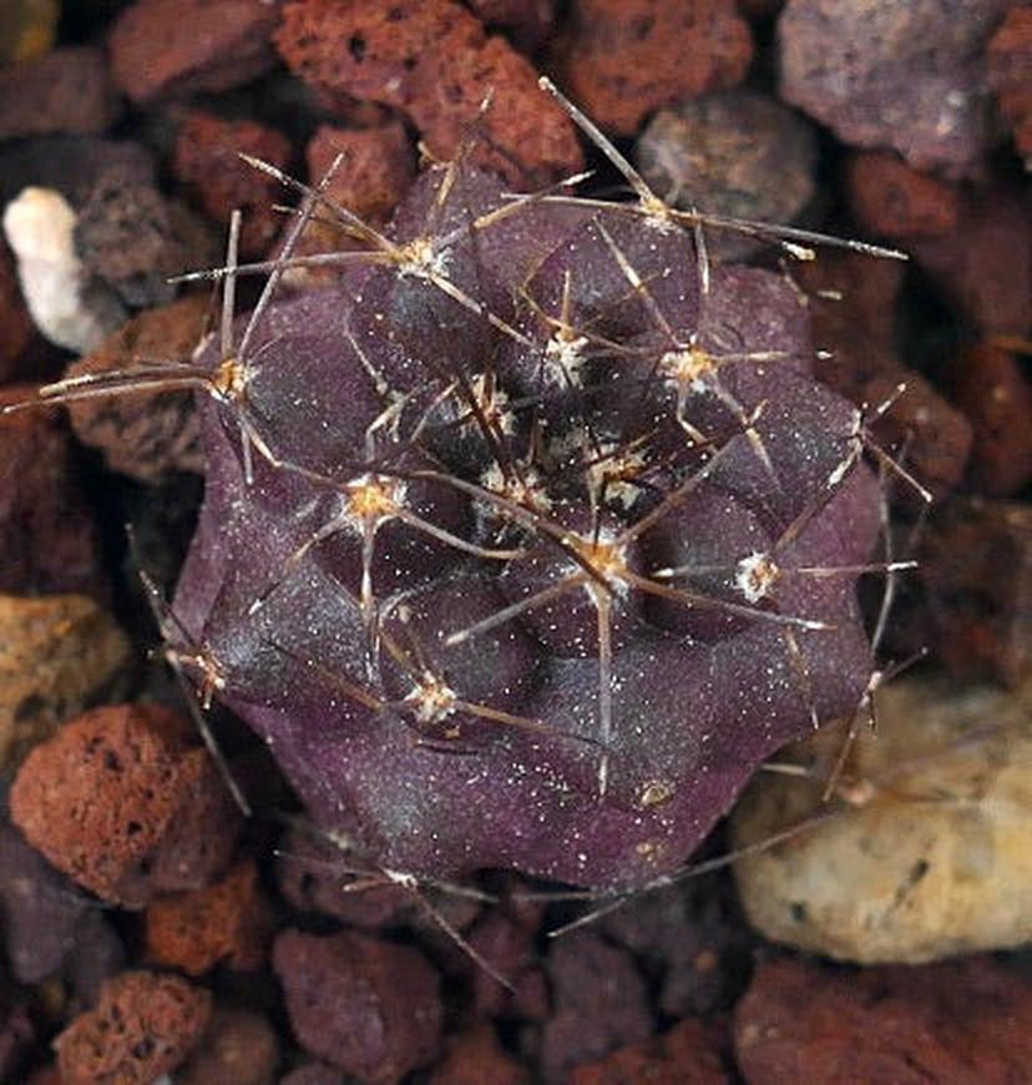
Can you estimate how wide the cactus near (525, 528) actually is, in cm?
2.5
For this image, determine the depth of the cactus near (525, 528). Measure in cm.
8.1
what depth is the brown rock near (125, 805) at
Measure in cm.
9.3
